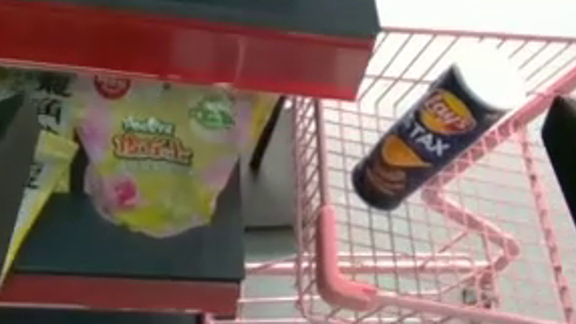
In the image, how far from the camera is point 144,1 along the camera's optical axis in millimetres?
361

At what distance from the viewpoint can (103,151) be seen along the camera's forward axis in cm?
65.5

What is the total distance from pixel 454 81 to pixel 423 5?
144.9cm

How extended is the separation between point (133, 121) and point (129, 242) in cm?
16.7

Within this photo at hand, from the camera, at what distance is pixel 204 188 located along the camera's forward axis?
0.689 m

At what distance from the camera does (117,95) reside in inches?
24.63

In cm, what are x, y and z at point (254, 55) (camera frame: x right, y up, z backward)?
(-2.0, 6.2, -38.4)

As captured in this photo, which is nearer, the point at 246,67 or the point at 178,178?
the point at 246,67

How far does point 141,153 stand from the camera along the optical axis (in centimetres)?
65.4

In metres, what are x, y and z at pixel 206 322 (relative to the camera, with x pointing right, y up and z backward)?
(-0.137, -0.267, -1.107)

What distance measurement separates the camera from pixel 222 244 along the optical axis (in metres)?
0.762

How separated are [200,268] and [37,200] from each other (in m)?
0.193

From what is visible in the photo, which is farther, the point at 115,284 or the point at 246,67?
the point at 115,284

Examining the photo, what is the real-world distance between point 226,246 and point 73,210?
17.7cm

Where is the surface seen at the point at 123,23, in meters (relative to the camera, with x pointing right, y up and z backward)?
(-0.092, 0.077, -0.363)

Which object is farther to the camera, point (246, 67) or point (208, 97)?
point (208, 97)

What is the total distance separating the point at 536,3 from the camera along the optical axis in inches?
82.05

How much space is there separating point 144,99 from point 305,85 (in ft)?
0.883

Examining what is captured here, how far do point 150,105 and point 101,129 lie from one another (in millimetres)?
57

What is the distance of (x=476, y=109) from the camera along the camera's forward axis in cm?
58.3

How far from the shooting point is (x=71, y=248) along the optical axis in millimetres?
715
